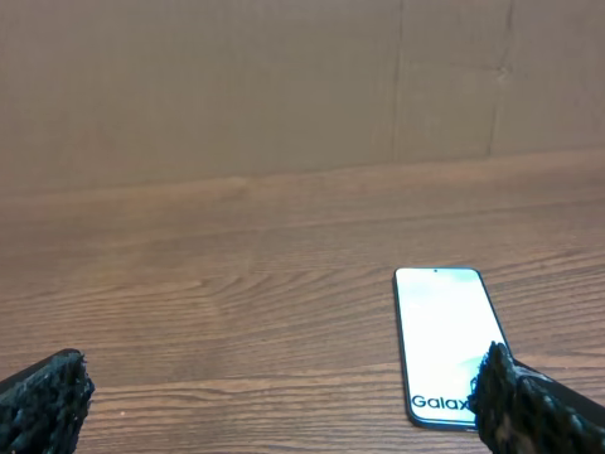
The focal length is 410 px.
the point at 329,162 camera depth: 0.58 metres
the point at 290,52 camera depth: 0.51 metres
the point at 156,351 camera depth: 0.32 metres
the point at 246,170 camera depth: 0.58 metres
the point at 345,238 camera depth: 0.44 metres
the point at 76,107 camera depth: 0.52 metres
